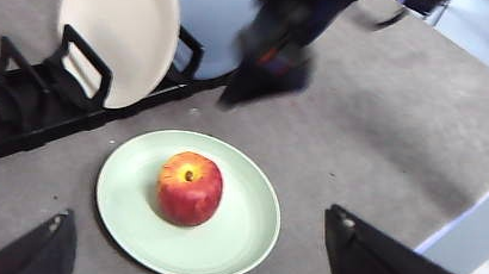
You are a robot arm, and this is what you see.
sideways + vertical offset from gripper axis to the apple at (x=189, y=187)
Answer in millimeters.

13 millimeters to the left, 184 millimeters down

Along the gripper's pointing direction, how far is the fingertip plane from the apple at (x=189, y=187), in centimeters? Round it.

37 centimeters

